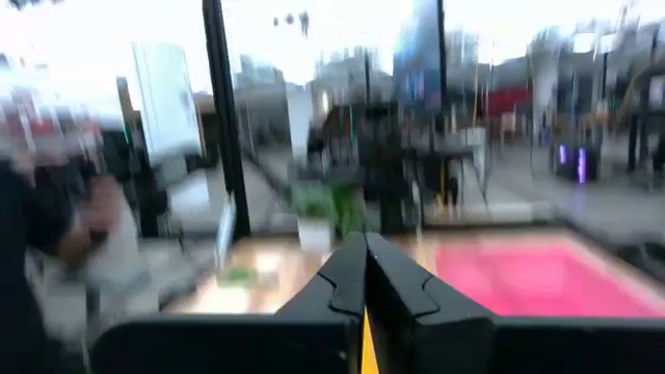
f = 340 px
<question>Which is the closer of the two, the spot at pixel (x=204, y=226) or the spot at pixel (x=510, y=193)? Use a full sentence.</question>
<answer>Of the spot at pixel (x=204, y=226) and the spot at pixel (x=510, y=193), the one in front from the camera's view is the spot at pixel (x=204, y=226).</answer>
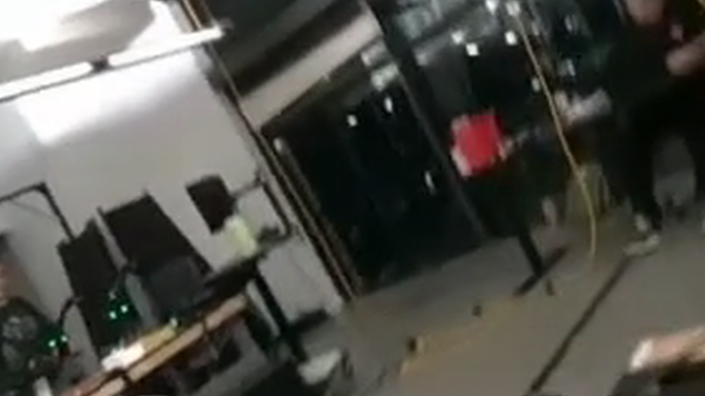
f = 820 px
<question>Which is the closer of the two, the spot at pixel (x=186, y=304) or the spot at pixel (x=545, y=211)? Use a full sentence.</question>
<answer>Of the spot at pixel (x=186, y=304) and the spot at pixel (x=545, y=211), the one in front from the camera's view is the spot at pixel (x=186, y=304).</answer>
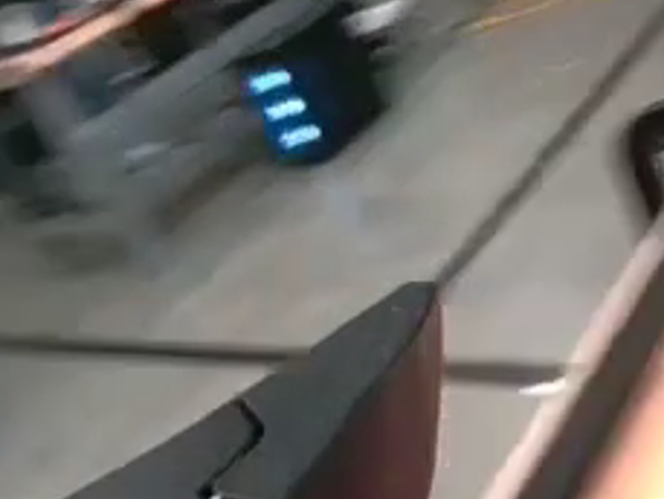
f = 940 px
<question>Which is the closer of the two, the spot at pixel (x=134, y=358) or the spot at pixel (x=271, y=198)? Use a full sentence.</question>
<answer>Of the spot at pixel (x=134, y=358) and the spot at pixel (x=271, y=198), the one in front from the camera's view is the spot at pixel (x=134, y=358).</answer>
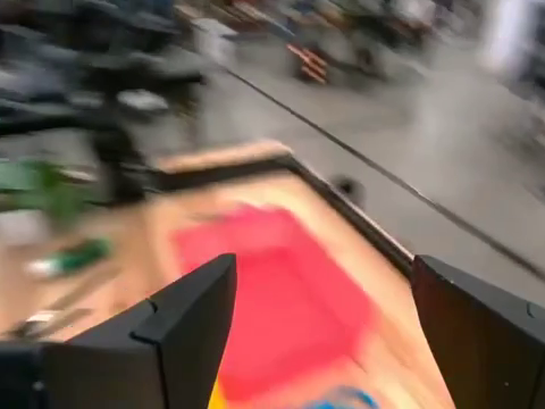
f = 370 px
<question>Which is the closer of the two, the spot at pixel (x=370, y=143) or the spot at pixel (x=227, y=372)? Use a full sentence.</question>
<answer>Of the spot at pixel (x=370, y=143) and the spot at pixel (x=227, y=372), the one in front from the camera's view is the spot at pixel (x=227, y=372).</answer>
